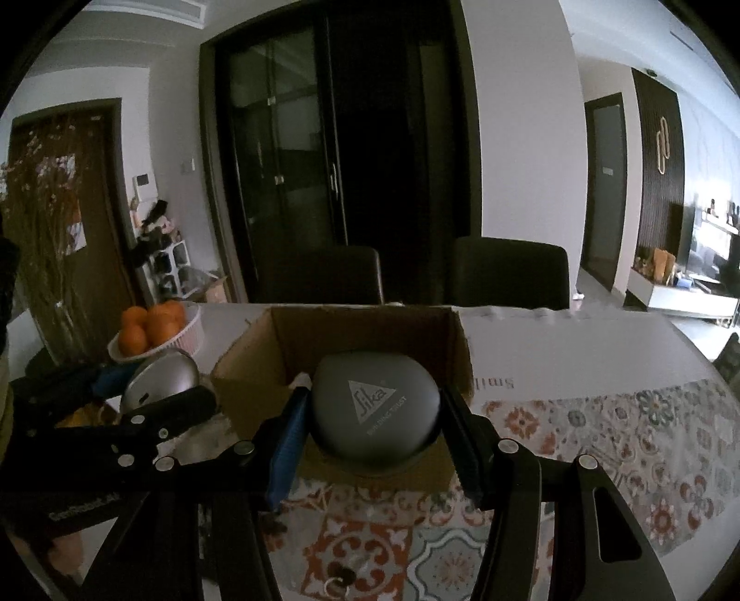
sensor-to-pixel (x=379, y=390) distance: 99 mm
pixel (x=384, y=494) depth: 266 mm
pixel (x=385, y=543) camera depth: 214 mm
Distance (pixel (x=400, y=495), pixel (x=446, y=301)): 639 mm
